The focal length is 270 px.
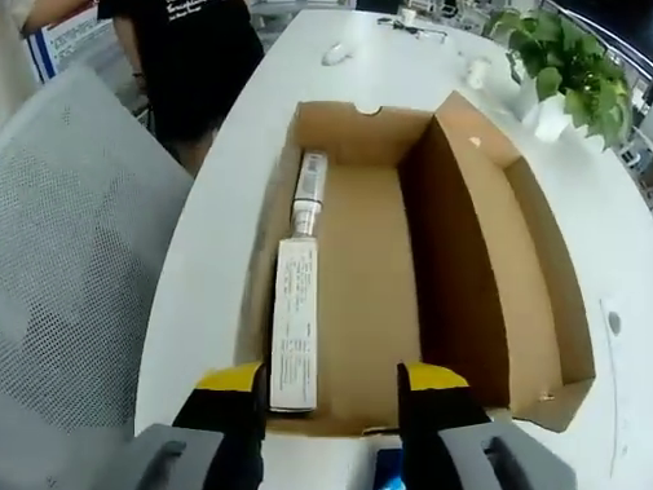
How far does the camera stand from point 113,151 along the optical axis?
20.7 cm

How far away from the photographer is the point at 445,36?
0.73 m

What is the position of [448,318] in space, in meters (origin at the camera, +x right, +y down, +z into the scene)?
(0.101, 0.061, 0.205)

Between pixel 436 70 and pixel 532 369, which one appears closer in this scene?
pixel 532 369

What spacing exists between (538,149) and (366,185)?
41.9cm

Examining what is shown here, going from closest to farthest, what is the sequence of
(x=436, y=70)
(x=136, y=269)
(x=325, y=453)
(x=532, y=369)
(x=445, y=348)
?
(x=532, y=369) → (x=325, y=453) → (x=445, y=348) → (x=136, y=269) → (x=436, y=70)

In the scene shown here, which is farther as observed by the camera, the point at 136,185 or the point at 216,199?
the point at 216,199

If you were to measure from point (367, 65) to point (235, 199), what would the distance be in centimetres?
49.2

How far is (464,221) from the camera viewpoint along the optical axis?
0.658ft

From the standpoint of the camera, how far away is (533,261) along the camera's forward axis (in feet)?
0.78

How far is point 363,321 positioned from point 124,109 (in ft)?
1.10

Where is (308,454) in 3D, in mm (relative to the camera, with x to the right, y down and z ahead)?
(-15, 165, 168)

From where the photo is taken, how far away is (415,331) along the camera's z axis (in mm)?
223

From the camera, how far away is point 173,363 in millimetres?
201

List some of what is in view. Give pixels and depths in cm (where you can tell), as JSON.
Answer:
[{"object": "black shirt", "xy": [193, 31]}, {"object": "shoe box", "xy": [361, 283], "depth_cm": 24.7}, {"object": "grey mesh chair", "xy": [31, 316]}]

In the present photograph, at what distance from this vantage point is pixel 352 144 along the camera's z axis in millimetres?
303

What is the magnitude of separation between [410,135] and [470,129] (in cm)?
8.0

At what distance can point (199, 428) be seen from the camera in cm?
6.0
